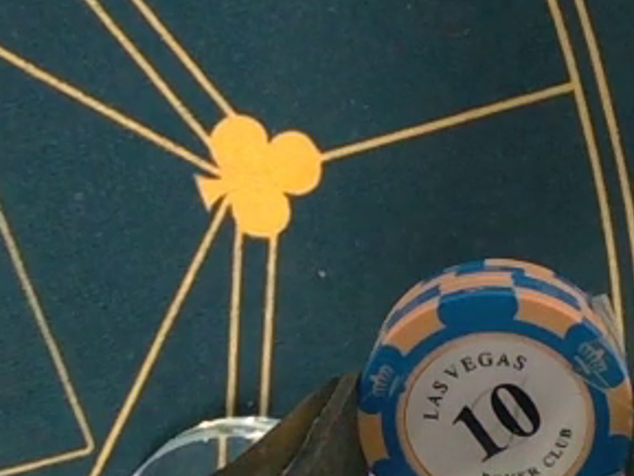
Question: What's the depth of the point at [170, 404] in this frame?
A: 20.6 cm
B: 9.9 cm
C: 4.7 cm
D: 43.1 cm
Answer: A

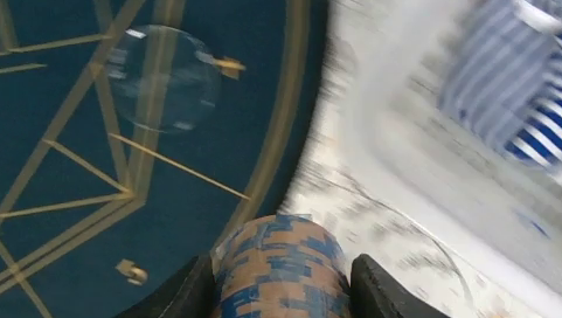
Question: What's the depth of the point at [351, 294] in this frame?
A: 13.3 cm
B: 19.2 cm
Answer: A

